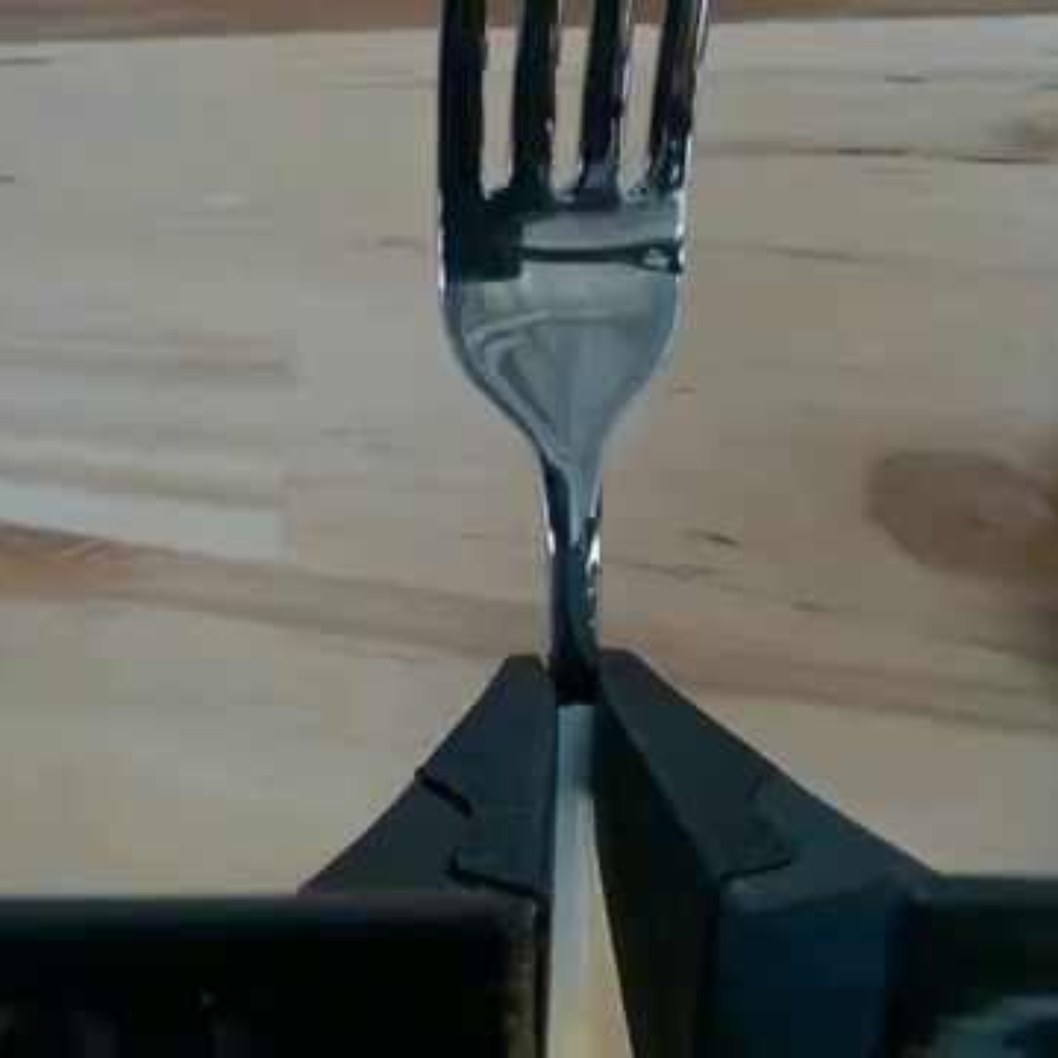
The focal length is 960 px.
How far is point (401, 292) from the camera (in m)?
0.154
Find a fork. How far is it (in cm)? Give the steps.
Location: (562, 251)
Edge pixels: (456, 352), (668, 352)
Apparent size = 668 - 456 = 212 px
Physical size ≈ 2.3 cm
Depth = focal length × physical size / apparent size = 960 × 2.3 / 212 = 10.4 cm
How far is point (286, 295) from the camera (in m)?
0.161
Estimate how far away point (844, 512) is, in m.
0.138
